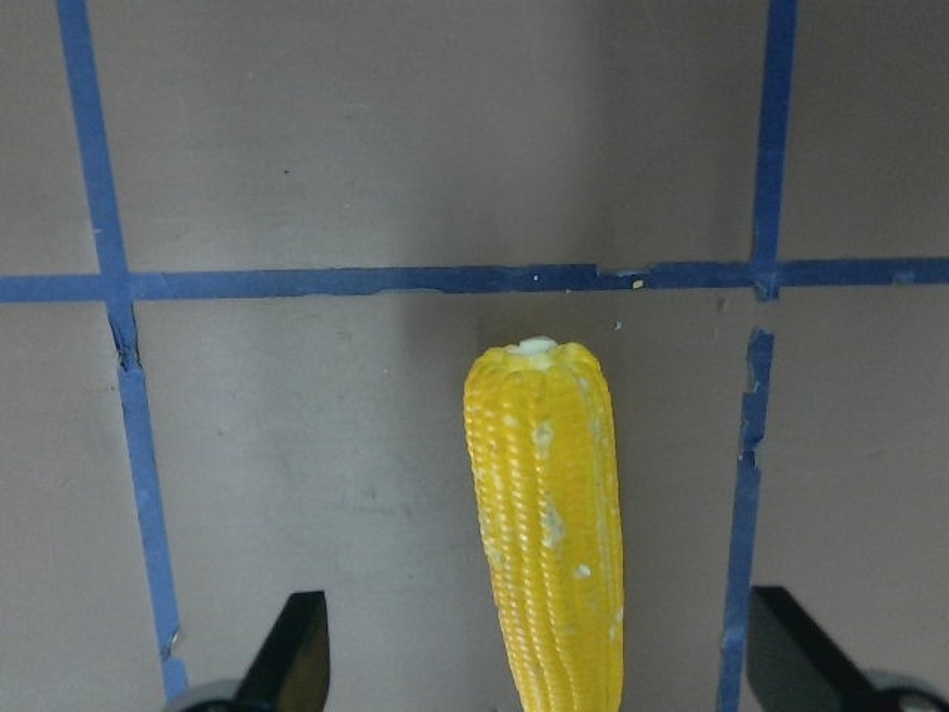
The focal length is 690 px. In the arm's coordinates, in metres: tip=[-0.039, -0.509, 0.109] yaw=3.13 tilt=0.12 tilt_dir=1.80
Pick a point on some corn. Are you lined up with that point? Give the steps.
Corn: pixel (539, 411)
Spot straight below the gripper: (511, 484)
Gap right in the image: about 0.010 m
Gap up in the image: about 0.025 m
Image right, in the arm's axes = (cos(yaw), sin(yaw)) = (cos(3.13), sin(3.13)) = (-1.000, 0.012)
Image up, in the arm's axes = (-sin(yaw), cos(yaw)) = (-0.012, -1.000)
Move = gap right * image right + gap up * image up = 0.010 * (-1.000, 0.012) + 0.025 * (-0.012, -1.000) = (-0.010, -0.025) m
Goal = tip + move = (-0.039, -0.509) + (-0.010, -0.025) = (-0.049, -0.534) m
Length of the move = sqrt((-0.010)^2 + (-0.025)^2) = 0.027 m
Lined up (within 0.02 m)? 0.027 >= 0.02, so no
